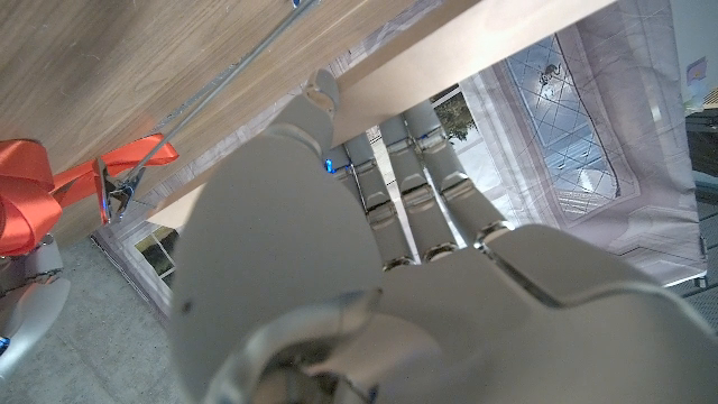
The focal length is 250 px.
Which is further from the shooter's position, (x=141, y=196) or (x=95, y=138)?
(x=141, y=196)

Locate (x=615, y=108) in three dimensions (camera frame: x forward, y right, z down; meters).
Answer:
(0.559, 0.586, -0.206)

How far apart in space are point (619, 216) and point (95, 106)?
3.295 feet

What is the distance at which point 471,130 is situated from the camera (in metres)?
0.603

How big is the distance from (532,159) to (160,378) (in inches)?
52.10

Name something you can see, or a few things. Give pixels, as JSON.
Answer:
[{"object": "stick", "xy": [494, 46]}]

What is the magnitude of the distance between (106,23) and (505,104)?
67.9cm

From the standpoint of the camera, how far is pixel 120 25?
0.218 m

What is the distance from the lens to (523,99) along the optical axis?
0.576 metres

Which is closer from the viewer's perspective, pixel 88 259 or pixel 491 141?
pixel 491 141

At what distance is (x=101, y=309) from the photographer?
81.4cm

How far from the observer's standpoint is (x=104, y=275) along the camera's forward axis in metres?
0.857

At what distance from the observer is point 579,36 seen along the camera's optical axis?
54.0 cm

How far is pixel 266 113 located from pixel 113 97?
377 millimetres

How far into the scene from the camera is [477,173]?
2.044 feet

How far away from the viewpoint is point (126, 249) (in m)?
0.824

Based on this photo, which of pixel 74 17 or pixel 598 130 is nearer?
pixel 74 17

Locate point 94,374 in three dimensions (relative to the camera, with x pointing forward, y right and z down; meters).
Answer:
(0.741, -0.767, 0.452)
